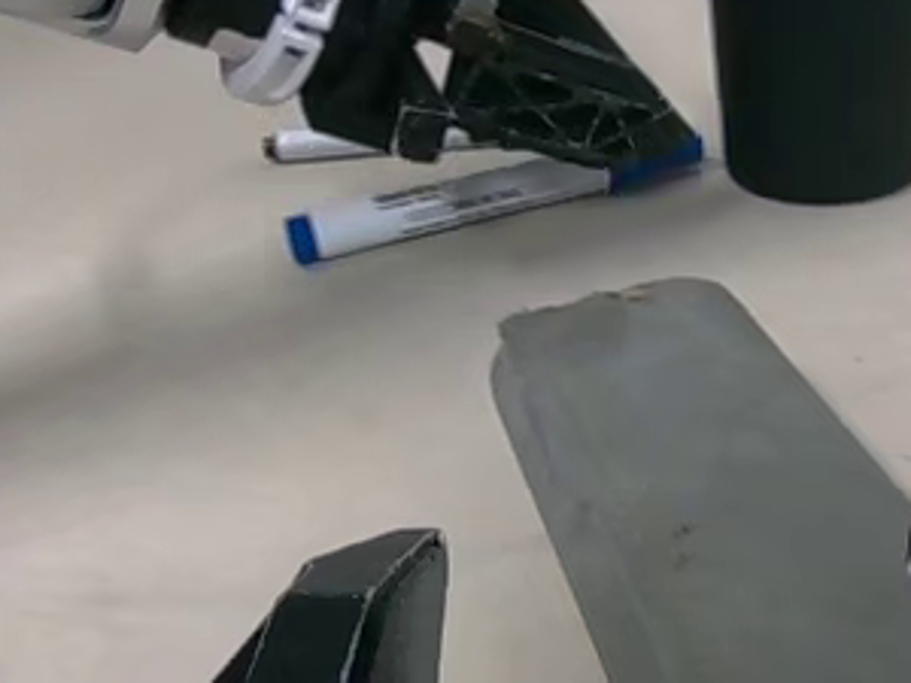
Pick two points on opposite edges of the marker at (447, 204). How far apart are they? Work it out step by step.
Real size ~ 12.3 cm
Endpoints: (291, 242), (701, 145)
Size in pixels = sqrt((701 - 291)**2 + (242 - 145)**2) = 421 px
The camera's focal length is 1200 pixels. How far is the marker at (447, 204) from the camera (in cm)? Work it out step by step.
Depth = focal length * real size / size in pixels = 1200 * 12.3 / 421 = 35.1 cm
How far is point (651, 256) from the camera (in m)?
0.324
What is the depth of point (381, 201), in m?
0.350
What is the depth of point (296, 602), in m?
0.079
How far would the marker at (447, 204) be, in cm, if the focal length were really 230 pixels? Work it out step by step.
Depth = focal length * real size / size in pixels = 230 * 12.3 / 421 = 6.7 cm
